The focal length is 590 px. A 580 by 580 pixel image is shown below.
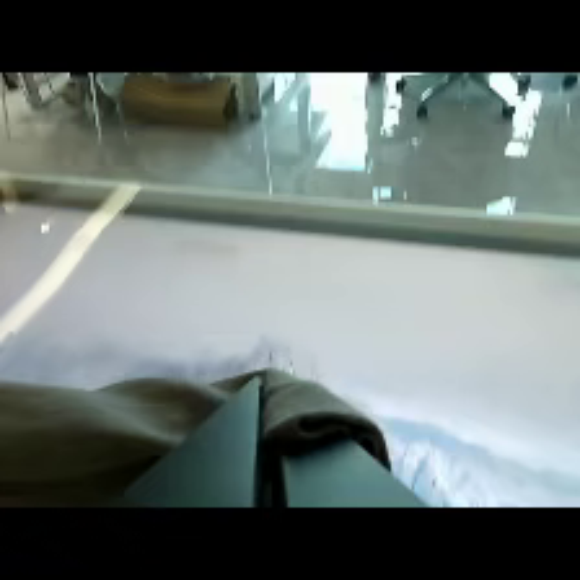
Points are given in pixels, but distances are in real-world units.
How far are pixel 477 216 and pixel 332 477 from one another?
3.577ft

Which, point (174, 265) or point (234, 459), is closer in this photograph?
point (234, 459)

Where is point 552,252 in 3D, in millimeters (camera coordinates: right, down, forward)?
(514, -120, 1025)

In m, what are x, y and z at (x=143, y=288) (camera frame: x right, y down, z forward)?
(-0.197, -0.060, 1.062)

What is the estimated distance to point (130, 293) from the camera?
1.055m

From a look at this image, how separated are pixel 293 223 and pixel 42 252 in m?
0.504

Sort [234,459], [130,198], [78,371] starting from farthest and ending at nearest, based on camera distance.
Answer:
[130,198] → [78,371] → [234,459]

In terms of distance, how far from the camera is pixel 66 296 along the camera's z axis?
3.500 feet

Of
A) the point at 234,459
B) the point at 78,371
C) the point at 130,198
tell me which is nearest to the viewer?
the point at 234,459

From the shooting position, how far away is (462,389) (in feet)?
2.682

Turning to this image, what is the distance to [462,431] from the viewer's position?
76.6 cm

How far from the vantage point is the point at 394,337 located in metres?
0.904

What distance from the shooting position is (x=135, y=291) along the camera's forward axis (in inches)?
41.70

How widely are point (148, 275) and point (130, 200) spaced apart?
277 millimetres

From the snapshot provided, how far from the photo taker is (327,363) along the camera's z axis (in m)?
0.879

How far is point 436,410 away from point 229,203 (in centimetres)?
64.7

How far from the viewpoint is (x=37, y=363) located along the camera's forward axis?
0.944 m

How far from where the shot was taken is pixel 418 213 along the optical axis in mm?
1120

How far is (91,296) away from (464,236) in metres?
0.681

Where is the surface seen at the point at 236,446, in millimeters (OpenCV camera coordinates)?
(-3, 25, 121)

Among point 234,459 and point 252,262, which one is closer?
point 234,459

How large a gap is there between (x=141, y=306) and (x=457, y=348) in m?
0.520
